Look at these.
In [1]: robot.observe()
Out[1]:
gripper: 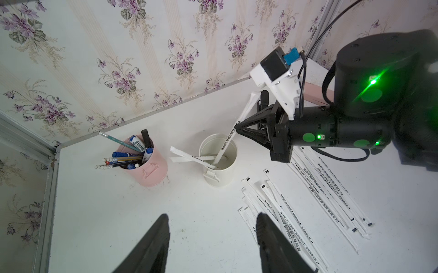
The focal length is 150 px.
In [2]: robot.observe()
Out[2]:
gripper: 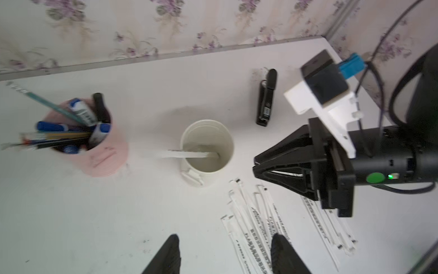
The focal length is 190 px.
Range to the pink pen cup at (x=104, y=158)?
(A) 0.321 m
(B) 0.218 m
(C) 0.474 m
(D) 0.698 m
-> (A) 0.321 m
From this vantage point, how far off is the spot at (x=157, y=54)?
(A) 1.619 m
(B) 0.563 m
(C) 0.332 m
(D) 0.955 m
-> (B) 0.563 m
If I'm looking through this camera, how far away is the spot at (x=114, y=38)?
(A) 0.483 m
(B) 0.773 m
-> (A) 0.483 m
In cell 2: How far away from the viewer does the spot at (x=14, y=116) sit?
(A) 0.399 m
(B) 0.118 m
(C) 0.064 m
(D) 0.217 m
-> (A) 0.399 m
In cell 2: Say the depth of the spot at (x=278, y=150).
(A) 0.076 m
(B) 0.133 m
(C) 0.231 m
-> (C) 0.231 m
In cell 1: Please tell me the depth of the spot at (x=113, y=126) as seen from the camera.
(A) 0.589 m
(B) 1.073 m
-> (A) 0.589 m
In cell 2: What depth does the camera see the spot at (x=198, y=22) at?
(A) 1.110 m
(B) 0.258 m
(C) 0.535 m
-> (C) 0.535 m
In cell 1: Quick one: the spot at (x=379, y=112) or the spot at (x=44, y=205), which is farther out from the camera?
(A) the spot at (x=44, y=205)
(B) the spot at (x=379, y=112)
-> (A) the spot at (x=44, y=205)
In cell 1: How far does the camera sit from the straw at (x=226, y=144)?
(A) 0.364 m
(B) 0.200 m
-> (A) 0.364 m
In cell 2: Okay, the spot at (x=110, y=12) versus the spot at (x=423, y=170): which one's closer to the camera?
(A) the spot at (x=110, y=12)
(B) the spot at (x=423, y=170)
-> (B) the spot at (x=423, y=170)
